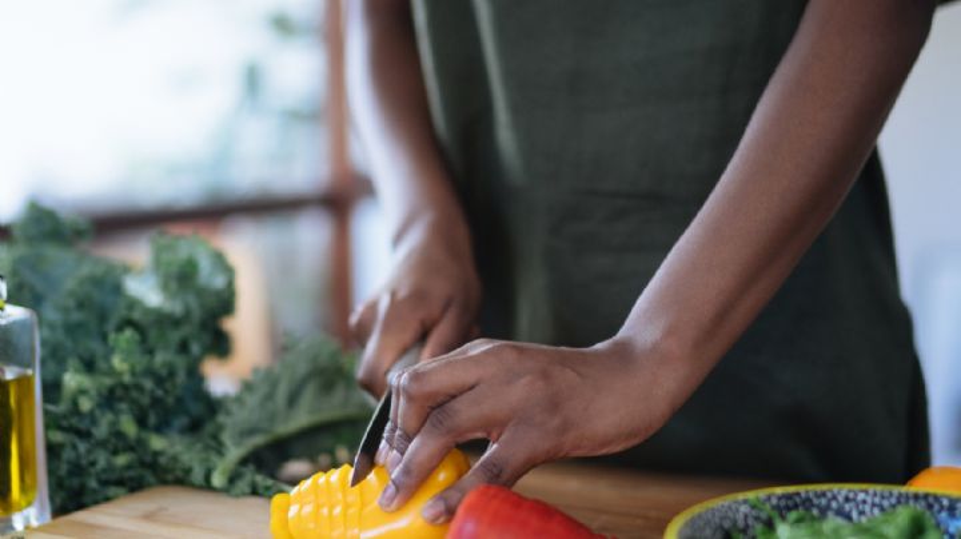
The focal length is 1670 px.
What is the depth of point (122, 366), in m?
1.190
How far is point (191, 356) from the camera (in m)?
1.259
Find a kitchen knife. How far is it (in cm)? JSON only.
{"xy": [379, 420], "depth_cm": 103.4}
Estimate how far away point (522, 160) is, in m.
1.333
